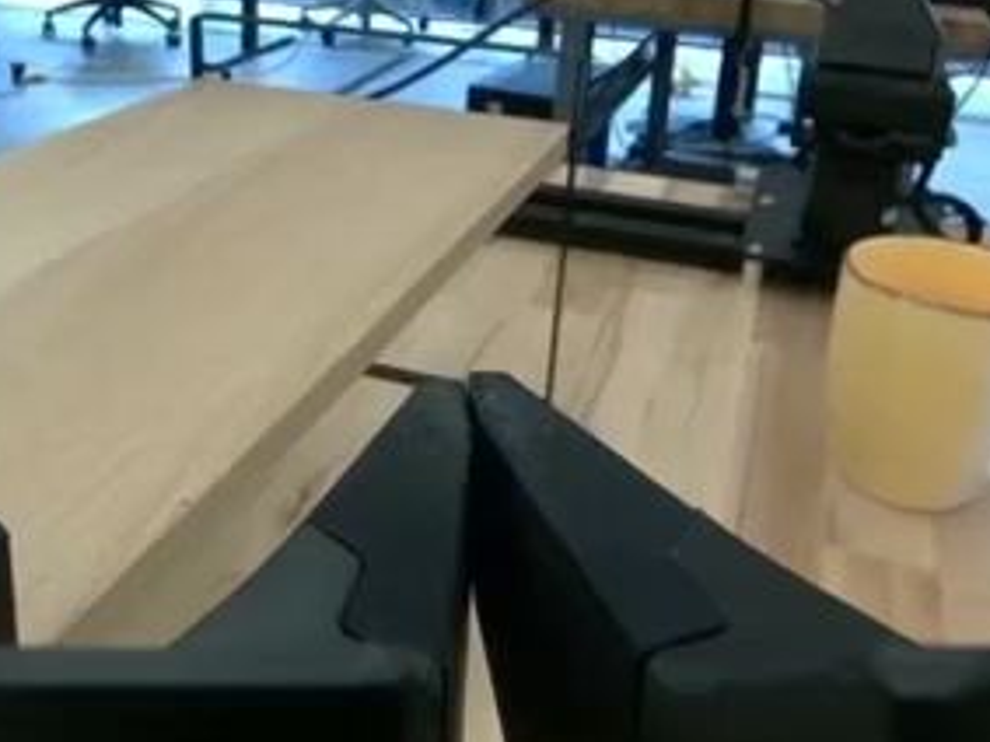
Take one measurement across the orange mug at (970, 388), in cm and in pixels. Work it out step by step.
Actual span ≈ 11.5 cm
Endpoints: (970, 243), (970, 502)
Span in the image = 502 − 243 = 259 px
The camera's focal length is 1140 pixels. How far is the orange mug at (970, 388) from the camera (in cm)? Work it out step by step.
Distance = focal length × actual span / span in the image = 1140 × 11.5 / 259 = 50.6 cm
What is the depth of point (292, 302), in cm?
32.7
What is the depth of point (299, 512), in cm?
49.0
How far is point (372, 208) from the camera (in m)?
0.405
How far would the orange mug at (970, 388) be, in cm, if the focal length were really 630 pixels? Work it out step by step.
Distance = focal length × actual span / span in the image = 630 × 11.5 / 259 = 28.0 cm
